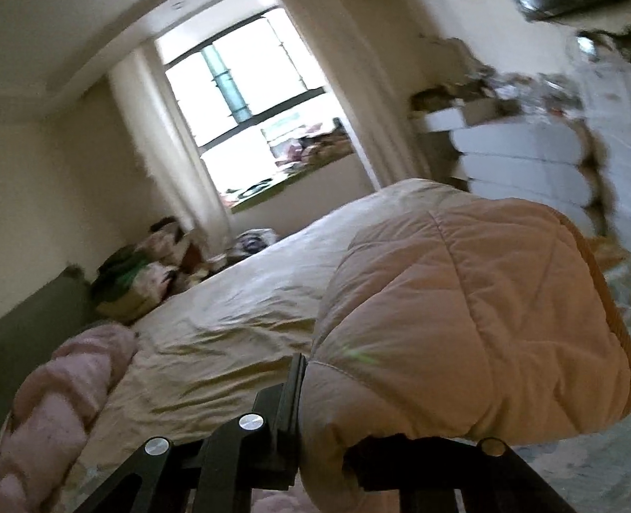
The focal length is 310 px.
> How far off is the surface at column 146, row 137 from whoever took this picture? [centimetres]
224.2 cm.
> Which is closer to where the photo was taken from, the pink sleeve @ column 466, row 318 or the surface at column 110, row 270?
The pink sleeve @ column 466, row 318.
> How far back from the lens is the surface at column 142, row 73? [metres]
2.046 m.
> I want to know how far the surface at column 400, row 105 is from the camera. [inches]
92.3 in.
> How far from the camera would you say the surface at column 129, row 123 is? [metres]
2.186 m.
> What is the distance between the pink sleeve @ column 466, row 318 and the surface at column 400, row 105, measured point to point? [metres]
2.708 m.
